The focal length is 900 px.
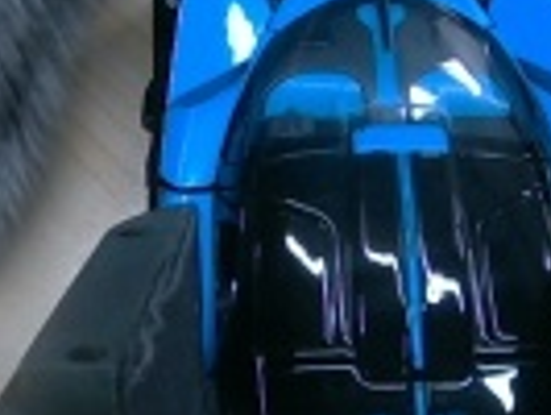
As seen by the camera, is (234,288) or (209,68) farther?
(209,68)

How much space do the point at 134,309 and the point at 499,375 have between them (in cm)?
4.2

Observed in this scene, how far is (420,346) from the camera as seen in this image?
95 millimetres

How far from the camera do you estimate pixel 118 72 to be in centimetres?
15.4

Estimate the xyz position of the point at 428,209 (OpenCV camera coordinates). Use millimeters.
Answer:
(17, 0, 101)

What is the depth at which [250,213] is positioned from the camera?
3.74 inches

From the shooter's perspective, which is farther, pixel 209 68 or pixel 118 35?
pixel 118 35

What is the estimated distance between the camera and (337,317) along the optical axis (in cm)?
9.8

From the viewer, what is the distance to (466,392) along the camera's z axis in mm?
94

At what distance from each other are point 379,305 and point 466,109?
0.094ft

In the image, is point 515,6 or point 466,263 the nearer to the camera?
point 466,263

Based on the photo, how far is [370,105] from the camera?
11.7 centimetres

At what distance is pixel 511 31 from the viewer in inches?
4.94

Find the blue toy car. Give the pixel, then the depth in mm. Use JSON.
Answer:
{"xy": [391, 242], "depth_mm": 100}

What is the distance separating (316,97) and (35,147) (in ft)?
0.16

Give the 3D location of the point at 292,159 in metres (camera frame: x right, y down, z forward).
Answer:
(0.002, -0.005, 0.102)

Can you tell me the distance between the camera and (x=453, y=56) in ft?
0.40

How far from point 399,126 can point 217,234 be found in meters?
0.03
